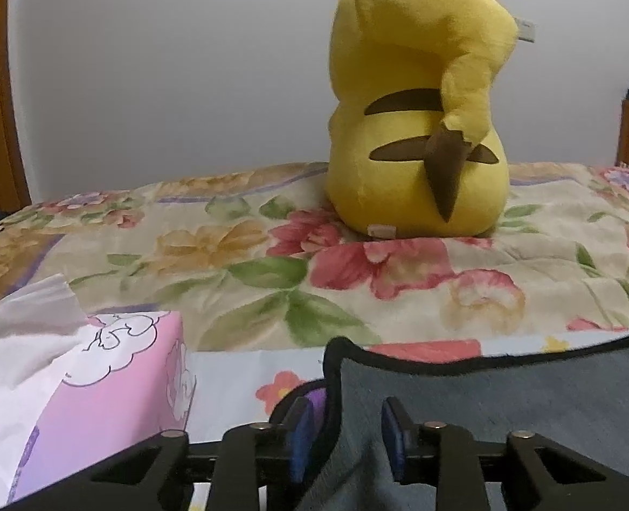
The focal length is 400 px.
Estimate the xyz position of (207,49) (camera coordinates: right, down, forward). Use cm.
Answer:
(-38.3, -73.4, 124.8)

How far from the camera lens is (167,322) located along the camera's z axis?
0.646 ft

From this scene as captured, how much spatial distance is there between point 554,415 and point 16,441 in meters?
0.256

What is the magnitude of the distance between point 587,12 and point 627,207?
1210 mm

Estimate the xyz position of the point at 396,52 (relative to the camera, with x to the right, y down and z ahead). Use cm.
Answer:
(8.5, -22.9, 39.9)

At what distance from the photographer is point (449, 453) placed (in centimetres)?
7.9

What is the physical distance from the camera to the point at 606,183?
674 mm

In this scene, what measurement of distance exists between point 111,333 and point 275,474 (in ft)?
0.430

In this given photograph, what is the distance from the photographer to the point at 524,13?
3.916 feet

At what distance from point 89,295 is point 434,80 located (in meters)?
0.434

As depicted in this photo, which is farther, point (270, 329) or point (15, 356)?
point (270, 329)

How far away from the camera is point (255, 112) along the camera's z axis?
1.361 metres

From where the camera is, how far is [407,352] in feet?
0.808

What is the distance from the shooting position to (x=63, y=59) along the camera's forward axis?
1189mm

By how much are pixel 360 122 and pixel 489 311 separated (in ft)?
0.850

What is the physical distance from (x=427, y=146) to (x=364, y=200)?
3.72 inches

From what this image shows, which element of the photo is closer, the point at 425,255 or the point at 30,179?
the point at 425,255

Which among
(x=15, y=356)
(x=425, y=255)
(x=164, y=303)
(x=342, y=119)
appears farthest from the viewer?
(x=342, y=119)

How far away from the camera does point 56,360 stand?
0.502 feet

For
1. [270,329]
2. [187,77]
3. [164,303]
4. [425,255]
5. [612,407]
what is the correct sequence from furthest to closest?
[187,77] → [425,255] → [164,303] → [270,329] → [612,407]

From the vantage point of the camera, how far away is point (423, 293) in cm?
35.4

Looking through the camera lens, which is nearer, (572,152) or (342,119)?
(342,119)

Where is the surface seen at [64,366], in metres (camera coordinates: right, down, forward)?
(-0.115, 0.045, 0.151)
